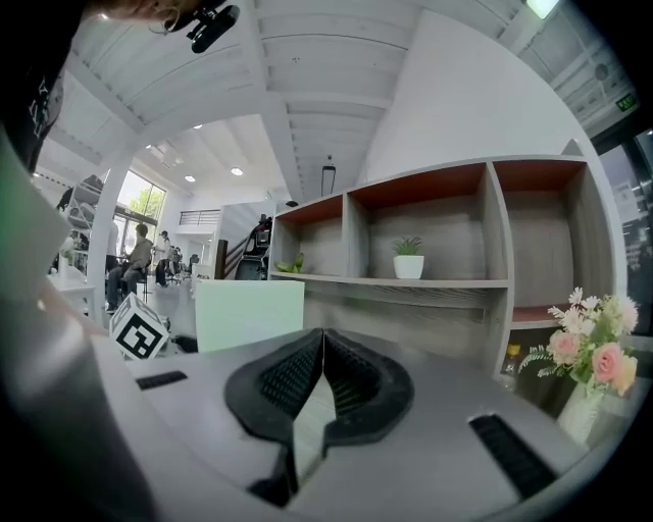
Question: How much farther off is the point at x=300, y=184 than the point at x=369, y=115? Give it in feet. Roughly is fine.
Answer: ~5 feet.

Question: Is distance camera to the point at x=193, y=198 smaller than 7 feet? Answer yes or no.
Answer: No.

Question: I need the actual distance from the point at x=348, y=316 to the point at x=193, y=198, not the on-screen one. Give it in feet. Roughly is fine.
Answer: ~25 feet.

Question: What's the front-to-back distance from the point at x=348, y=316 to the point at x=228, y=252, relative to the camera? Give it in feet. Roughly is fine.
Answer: ~9 feet.

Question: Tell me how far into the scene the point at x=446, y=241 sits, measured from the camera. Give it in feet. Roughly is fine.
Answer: ~1 foot.

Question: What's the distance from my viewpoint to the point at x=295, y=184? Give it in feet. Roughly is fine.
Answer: ~9 feet.

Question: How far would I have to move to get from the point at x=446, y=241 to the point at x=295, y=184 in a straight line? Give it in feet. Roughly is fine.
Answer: ~10 feet.

